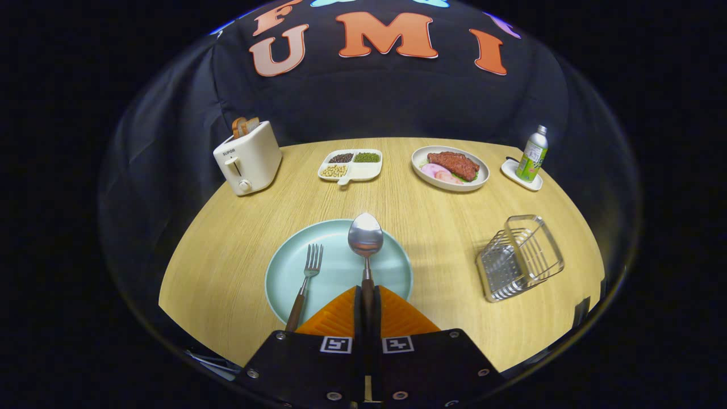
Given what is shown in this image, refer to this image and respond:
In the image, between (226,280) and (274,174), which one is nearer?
(226,280)

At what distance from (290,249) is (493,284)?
11.89 inches

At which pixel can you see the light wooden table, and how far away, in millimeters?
(227, 272), 255 millimeters

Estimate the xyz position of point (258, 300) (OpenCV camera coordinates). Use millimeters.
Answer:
(-170, 156, 220)

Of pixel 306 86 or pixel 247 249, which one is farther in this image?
pixel 306 86

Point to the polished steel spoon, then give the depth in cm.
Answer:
[365, 238], 18.3 cm

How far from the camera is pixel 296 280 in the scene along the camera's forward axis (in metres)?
0.241

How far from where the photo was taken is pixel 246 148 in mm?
338

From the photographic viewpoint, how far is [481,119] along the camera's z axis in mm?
557

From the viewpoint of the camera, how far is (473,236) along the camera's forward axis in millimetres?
281

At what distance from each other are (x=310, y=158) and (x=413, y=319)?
56.7 centimetres

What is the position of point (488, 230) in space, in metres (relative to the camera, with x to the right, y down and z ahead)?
(0.217, 0.039, 0.286)

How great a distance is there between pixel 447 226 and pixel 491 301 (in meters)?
0.165

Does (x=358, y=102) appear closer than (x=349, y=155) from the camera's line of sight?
No

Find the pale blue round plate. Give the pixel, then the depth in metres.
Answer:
(391, 267), 0.249 metres

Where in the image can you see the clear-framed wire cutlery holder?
[519, 258]

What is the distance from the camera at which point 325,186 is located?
0.422m

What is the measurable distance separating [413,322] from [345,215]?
0.278 meters

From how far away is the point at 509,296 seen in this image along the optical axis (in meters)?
0.170

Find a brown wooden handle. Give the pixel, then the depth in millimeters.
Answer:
(296, 310), 179 millimeters

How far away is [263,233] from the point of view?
0.324 meters

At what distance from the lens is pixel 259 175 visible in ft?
1.324
